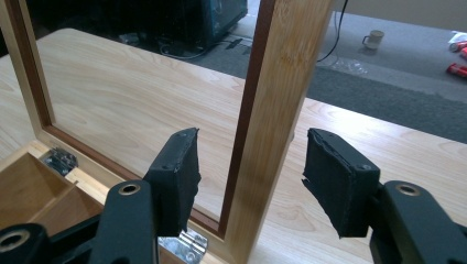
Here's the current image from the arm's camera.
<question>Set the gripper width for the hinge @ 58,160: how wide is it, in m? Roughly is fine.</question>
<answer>0.02 m</answer>
